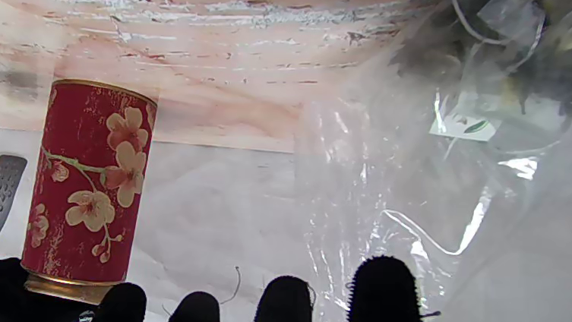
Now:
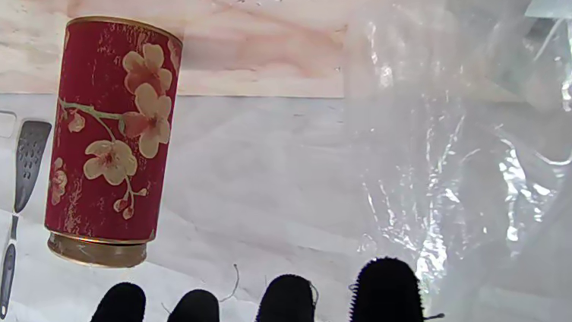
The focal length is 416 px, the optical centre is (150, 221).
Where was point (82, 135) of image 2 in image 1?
[65, 185]
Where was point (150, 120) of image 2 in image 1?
[128, 173]
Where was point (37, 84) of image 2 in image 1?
[16, 122]
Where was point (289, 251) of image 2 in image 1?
[251, 293]
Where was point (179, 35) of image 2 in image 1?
[155, 98]
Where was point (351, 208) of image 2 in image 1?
[307, 255]
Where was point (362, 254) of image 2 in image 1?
[317, 298]
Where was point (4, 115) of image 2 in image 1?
out of view
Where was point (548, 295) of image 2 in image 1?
out of view
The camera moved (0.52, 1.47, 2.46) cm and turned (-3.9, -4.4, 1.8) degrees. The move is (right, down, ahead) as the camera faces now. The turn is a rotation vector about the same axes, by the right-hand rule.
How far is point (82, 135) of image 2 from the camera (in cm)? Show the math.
Same point in image 1: (65, 185)
Lens distortion: small
Corrected for the turn = (65, 185) rotated by (3.9, 4.4, -1.8) degrees = (96, 159)
Parallax in y = 159 − 135 = 24 px
Pixels from centre = 159 − 221 = -62 px
Depth = (focal length × move down − pixels from centre × move ahead) / parallax = (416 × 1.47 − (-62) × 2.46) / 24 = (611.52 − (-152.52)) / 24 = 764.04 / 24 = 31.8 cm
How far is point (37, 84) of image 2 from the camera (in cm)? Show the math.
Same point in image 1: (16, 122)
Lens distortion: small
Corrected for the turn = (16, 122) rotated by (3.9, 4.4, -1.8) degrees = (45, 98)
Parallax in y = 98 − 84 = 14 px
Pixels from centre = 98 − 221 = -123 px
Depth = (focal length × move down − pixels from centre × move ahead) / parallax = (416 × 1.47 − (-123) × 2.46) / 14 = (611.52 − (-302.58)) / 14 = 914.1 / 14 = 65.3 cm
